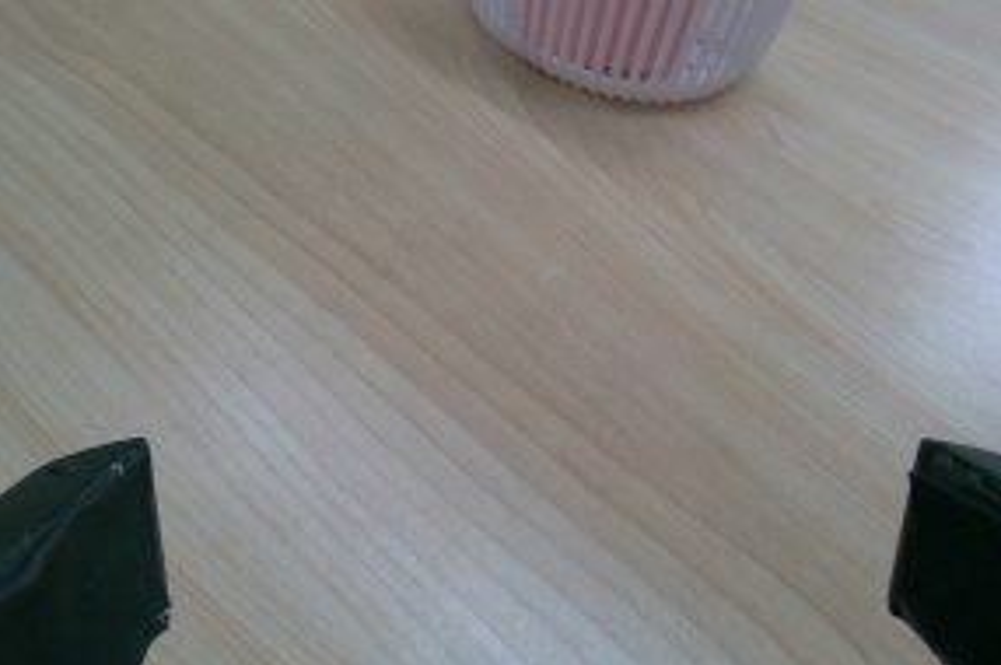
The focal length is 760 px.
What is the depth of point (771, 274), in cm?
24.1
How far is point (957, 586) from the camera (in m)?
0.080
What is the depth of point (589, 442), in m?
0.203
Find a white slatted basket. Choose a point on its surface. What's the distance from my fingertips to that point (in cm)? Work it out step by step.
Where the fingertips would meet: at (517, 463), depth ≈ 11.2 cm
White slatted basket: at (642, 50), depth ≈ 26.3 cm
Ahead = object depth - fingertip depth = 26.3 - 11.2 = 15.1 cm
Right of the fingertips ≈ 5.5 cm
Down from the fingertips ≈ -13.5 cm
Total distance = √(ahead² + right² + down²) = √(15.1² + 5.5² + (-13.5)²) = 21.0 cm
